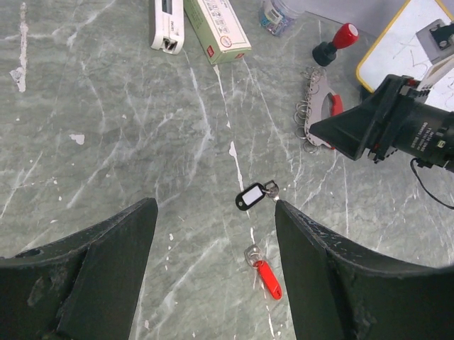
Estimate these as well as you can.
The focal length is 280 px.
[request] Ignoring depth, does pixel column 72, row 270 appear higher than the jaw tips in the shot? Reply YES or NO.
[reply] NO.
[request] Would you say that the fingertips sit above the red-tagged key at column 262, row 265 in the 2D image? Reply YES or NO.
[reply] YES.
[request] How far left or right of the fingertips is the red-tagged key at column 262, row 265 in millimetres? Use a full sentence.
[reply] The TCP must translate sideways to align with the red-tagged key at column 262, row 265, by 41 mm to the right.
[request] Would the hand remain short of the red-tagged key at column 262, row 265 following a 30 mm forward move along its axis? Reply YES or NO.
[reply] YES
